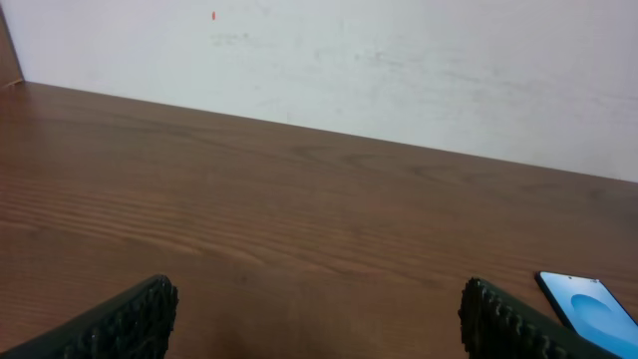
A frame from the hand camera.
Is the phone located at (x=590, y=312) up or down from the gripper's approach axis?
Move the gripper down.
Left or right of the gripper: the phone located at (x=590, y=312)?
Right, as far as I can tell.
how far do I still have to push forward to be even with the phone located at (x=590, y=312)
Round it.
I'd say 6in.
